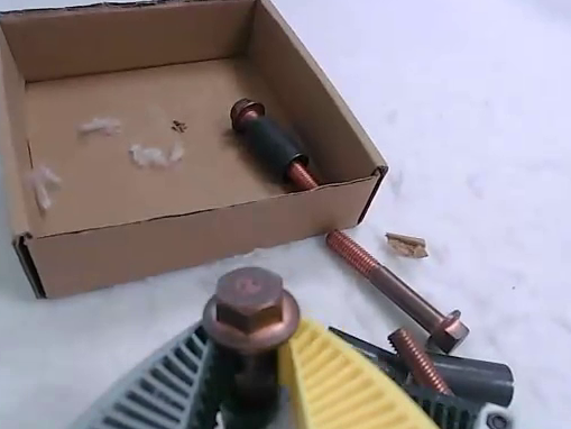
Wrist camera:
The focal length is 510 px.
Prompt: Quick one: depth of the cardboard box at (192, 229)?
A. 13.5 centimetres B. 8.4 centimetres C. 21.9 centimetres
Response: C

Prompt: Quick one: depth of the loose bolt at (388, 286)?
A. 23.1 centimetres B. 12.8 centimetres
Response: A

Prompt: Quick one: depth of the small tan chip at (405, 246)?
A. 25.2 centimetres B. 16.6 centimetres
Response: A

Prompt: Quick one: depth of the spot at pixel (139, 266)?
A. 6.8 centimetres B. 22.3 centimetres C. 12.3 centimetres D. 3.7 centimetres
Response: B

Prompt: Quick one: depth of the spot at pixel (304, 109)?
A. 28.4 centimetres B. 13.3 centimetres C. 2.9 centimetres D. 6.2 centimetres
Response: A

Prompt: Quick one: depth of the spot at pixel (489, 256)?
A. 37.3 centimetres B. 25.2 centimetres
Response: B

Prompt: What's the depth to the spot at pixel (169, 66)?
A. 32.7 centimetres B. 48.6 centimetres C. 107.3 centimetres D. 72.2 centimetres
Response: A

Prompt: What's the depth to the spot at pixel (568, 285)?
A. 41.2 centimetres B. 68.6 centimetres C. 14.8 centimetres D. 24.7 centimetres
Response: D

